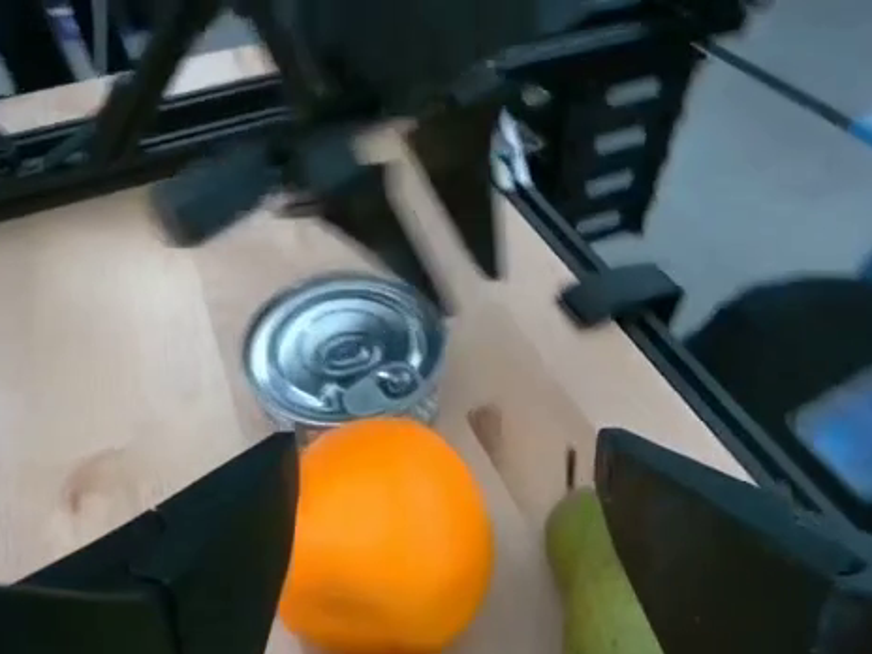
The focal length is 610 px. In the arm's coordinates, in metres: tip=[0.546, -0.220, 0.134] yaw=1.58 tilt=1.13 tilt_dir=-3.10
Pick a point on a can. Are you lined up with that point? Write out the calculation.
Can: pixel (344, 341)
Going straight down, the gripper lands at: (445, 613)
Error right in the picture ≈ -0.033 m
Error up in the picture ≈ 0.104 m
Picture right, in the arm's axes = (cos(yaw), sin(yaw)) = (cos(1.58), sin(1.58)) = (-0.009, 1.000)
Picture up, in the arm's axes = (-sin(yaw), cos(yaw)) = (-1.000, -0.009)
Move = error right × picture right + error up × picture up = -0.033 × (-0.009, 1.000) + 0.104 × (-1.000, -0.009) = (-0.104, -0.034) m
New position = tip + move = (0.546, -0.220) + (-0.104, -0.034) = (0.442, -0.254) m
Distance to move = √((-0.104)² + (-0.034)²) = 0.109 m
Lined up (within 0.02 m)? 0.109 ≥ 0.02, so no
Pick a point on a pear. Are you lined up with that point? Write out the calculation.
Pear: pixel (613, 649)
Going straight down, the gripper lands at: (445, 613)
Error right in the picture ≈ 0.042 m
Error up in the picture ≈ -0.010 m
Picture right, in the arm's axes = (cos(yaw), sin(yaw)) = (cos(1.58), sin(1.58)) = (-0.009, 1.000)
Picture up, in the arm's axes = (-sin(yaw), cos(yaw)) = (-1.000, -0.009)
Move = error right × picture right + error up × picture up = 0.042 × (-0.009, 1.000) + (-0.010) × (-1.000, -0.009) = (0.010, 0.042) m
New position = tip + move = (0.546, -0.220) + (0.010, 0.042) = (0.556, -0.178) m
Distance to move = √(0.010² + 0.042²) = 0.043 m
Lined up (within 0.02 m)? 0.043 ≥ 0.02, so no
